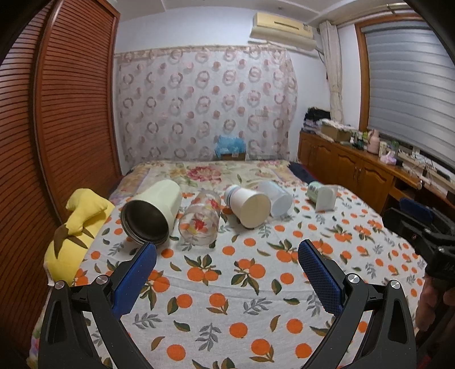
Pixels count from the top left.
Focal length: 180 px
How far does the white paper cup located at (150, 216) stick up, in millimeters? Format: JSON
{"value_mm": 89}
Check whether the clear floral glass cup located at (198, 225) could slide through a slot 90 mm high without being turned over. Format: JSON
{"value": true}
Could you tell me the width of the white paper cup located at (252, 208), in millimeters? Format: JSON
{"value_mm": 62}
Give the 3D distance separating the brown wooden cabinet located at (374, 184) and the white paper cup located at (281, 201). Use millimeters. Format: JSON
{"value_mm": 1321}
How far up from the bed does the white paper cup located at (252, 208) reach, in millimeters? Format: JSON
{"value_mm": 67}
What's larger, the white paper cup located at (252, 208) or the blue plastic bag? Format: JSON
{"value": "blue plastic bag"}
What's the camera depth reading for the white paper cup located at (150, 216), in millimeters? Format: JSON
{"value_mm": 305}
